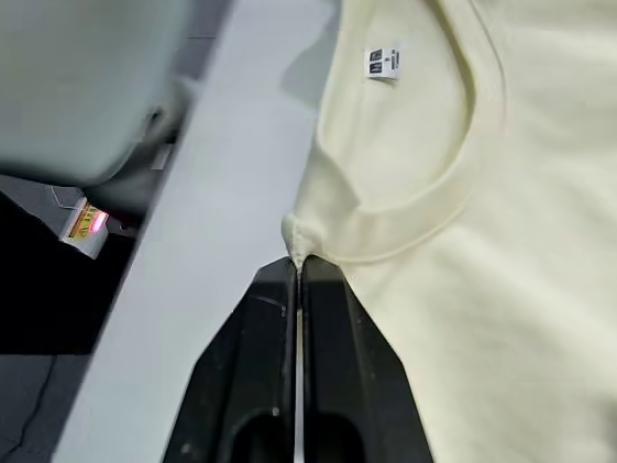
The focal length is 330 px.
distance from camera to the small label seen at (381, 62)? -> approximately 0.160 meters
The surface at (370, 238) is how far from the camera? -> approximately 0.118 meters
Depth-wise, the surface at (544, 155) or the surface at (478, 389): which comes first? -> the surface at (478, 389)
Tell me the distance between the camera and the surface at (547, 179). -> approximately 0.130 meters
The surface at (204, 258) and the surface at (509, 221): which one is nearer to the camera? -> the surface at (509, 221)
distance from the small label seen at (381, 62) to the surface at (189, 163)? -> approximately 0.109 meters
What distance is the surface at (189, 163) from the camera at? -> approximately 0.182 meters
